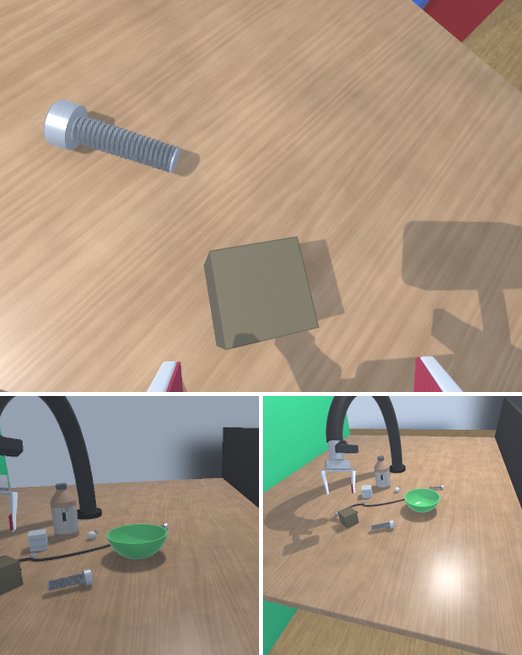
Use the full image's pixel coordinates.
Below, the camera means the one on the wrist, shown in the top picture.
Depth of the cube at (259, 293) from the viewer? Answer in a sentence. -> The cube at (259, 293) sits 196 mm from the camera.
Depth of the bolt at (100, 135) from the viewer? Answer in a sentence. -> The bolt at (100, 135) sits 238 mm from the camera.
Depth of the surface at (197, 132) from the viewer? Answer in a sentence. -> The surface at (197, 132) sits 279 mm from the camera.
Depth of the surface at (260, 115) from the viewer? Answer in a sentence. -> The surface at (260, 115) sits 296 mm from the camera.
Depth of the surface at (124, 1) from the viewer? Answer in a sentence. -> The surface at (124, 1) sits 306 mm from the camera.
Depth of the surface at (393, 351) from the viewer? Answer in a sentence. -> The surface at (393, 351) sits 254 mm from the camera.
